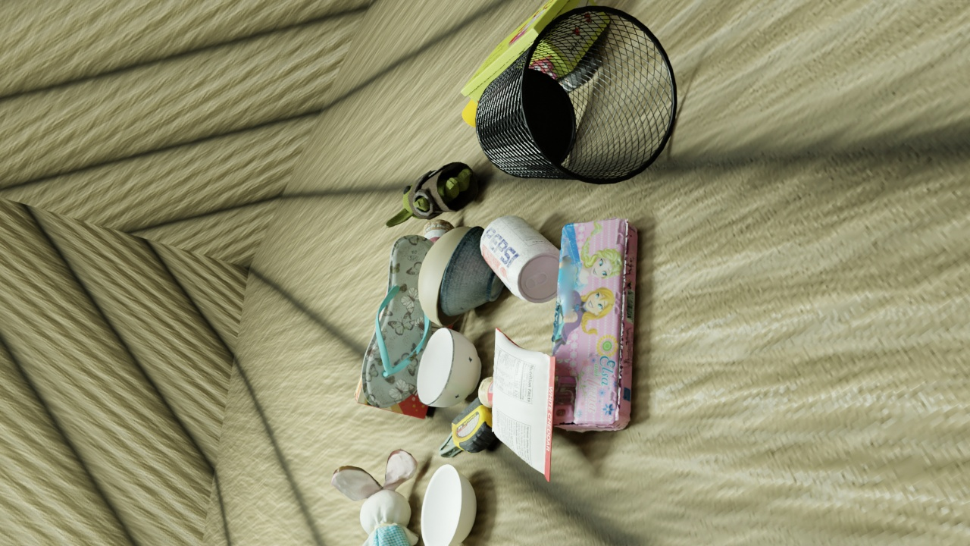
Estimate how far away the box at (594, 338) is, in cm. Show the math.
Edge pixels: (599, 220), (589, 430)
Real size ≈ 22.2 cm
Size in pixels = √((599 - 589)² + (430 - 220)²) = 210 px
Focal length ≈ 700 px
Depth = focal length × real size / size in pixels = 700 × 22.2 / 210 = 74.0 cm
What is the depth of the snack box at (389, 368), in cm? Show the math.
Edge pixels: (400, 286), (370, 406)
Real size ≈ 19.7 cm
Size in pixels = √((400 - 370)² + (406 - 286)²) = 124 px
Depth = focal length × real size / size in pixels = 700 × 19.7 / 124 = 111.2 cm
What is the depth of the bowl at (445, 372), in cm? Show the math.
Edge pixels: (448, 328), (448, 407)
Real size ≈ 11.4 cm
Size in pixels = 407 - 328 = 79 px
Depth = focal length × real size / size in pixels = 700 × 11.4 / 79 = 101.0 cm
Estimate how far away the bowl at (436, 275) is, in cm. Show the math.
Edge pixels: (451, 229), (436, 326)
Real size ≈ 14.4 cm
Size in pixels = √((451 - 436)² + (326 - 229)²) = 98 px
Depth = focal length × real size / size in pixels = 700 × 14.4 / 98 = 102.9 cm
